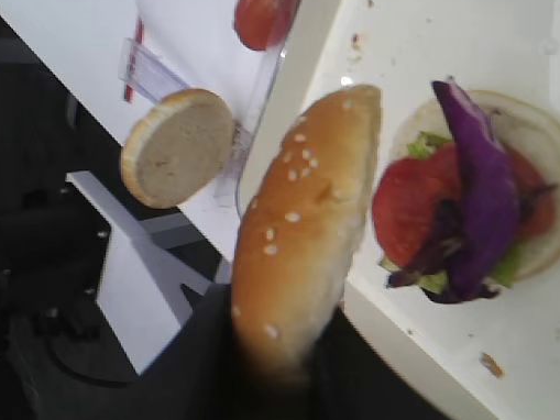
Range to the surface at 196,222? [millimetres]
The estimated depth of the surface at 196,222 from the camera is 449 millimetres.
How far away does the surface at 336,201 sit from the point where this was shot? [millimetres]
The camera is separated from the surface at 336,201 by 91 millimetres.
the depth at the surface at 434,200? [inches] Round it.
The surface at 434,200 sits 10 inches from the camera.
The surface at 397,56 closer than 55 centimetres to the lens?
Yep.
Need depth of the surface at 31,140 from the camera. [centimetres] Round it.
The distance between the lens and the surface at 31,140 is 239 centimetres.
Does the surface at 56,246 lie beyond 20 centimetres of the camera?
Yep.
